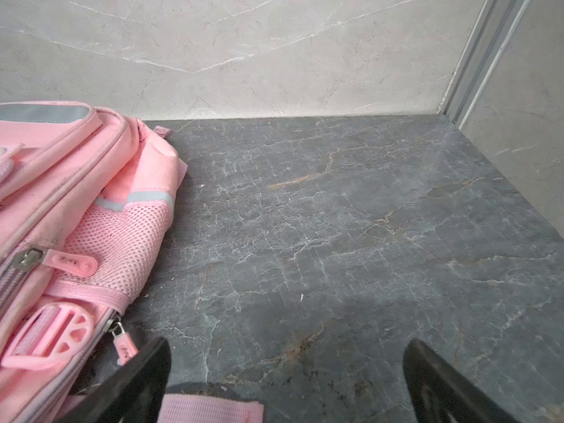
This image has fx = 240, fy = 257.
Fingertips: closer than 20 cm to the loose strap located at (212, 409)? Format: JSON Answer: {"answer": true}
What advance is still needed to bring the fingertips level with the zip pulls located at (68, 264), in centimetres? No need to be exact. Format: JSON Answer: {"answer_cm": 7}
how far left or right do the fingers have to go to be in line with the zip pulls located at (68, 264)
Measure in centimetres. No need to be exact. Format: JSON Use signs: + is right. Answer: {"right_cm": -15}
